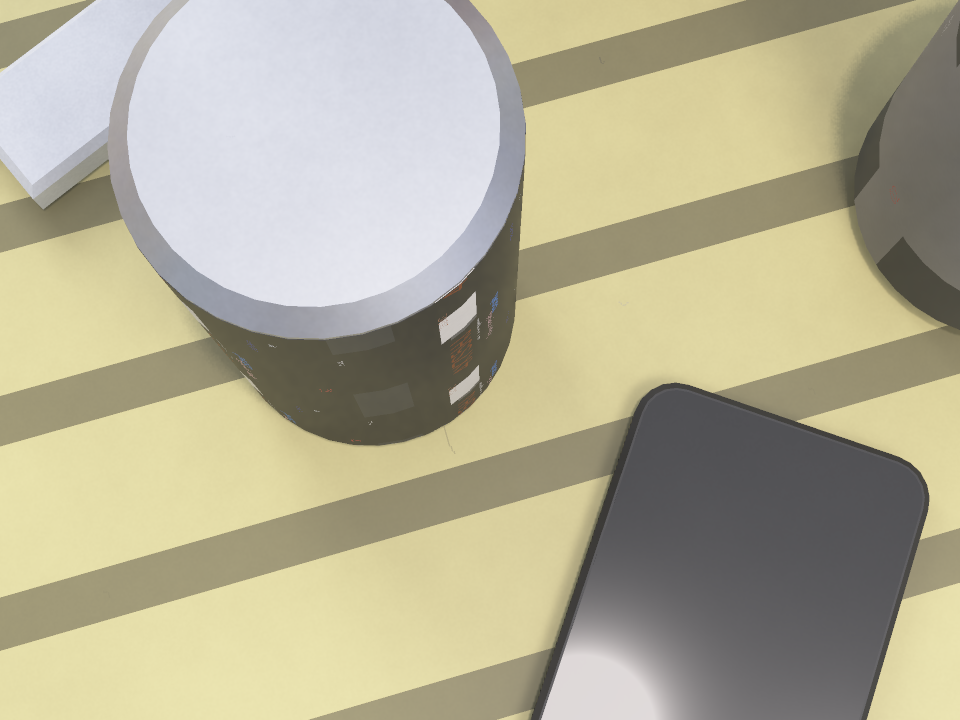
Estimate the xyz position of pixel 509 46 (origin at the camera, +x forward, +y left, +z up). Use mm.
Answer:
(366, -7, 76)

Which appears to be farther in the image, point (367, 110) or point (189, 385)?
point (189, 385)

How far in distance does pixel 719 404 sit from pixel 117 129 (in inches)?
6.24

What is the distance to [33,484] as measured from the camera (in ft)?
1.134

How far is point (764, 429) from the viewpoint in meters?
0.338

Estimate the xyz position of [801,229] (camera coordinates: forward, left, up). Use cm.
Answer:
(35.6, -7.6, 3.1)

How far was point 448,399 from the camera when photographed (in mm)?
315

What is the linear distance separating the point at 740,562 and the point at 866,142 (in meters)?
0.101

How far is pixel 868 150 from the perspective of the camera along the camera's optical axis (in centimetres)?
34.2

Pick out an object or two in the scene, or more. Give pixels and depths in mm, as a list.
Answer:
- can [331, 199]: 231 mm

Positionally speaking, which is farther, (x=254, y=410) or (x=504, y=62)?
(x=254, y=410)

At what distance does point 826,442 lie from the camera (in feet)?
1.108

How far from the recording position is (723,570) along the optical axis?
13.08 inches

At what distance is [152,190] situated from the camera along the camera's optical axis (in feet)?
0.760

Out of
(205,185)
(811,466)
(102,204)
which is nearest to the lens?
(205,185)

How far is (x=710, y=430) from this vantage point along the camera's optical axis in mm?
339

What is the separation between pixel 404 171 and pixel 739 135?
151 mm
